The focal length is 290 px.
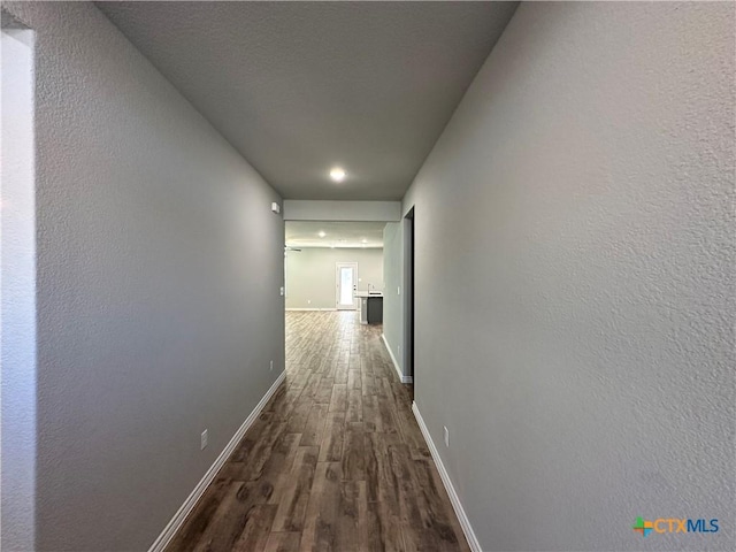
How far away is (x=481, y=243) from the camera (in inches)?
56.7

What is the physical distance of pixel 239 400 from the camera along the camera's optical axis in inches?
100.0

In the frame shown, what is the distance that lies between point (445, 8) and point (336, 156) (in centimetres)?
157

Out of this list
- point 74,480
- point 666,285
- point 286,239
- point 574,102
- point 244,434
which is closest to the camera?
point 666,285

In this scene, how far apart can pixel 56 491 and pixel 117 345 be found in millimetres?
498

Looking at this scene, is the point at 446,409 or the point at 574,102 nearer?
the point at 574,102

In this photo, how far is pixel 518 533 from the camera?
43.3 inches

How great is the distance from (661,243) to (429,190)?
204 centimetres

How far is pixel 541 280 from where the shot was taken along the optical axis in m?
0.98

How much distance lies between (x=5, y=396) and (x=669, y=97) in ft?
6.12

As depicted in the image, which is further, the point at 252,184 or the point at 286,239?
the point at 286,239

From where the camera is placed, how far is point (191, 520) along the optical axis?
1.68m

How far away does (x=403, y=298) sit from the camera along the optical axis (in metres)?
4.12

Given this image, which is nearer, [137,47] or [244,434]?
[137,47]

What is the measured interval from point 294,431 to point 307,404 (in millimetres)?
602

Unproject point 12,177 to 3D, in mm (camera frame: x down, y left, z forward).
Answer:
(-305, 1104, 913)

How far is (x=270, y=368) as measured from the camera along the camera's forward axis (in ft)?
11.4

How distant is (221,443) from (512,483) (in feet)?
6.57

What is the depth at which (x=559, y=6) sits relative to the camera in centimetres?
88

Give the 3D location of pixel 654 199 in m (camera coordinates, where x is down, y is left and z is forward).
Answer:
(-0.16, -0.58, 0.60)

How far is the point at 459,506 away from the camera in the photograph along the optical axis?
1688 millimetres

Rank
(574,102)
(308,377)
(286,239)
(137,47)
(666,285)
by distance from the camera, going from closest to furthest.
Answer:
1. (666,285)
2. (574,102)
3. (137,47)
4. (308,377)
5. (286,239)

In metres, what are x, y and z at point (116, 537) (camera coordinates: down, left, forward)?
(1.08, 1.04, 1.21)
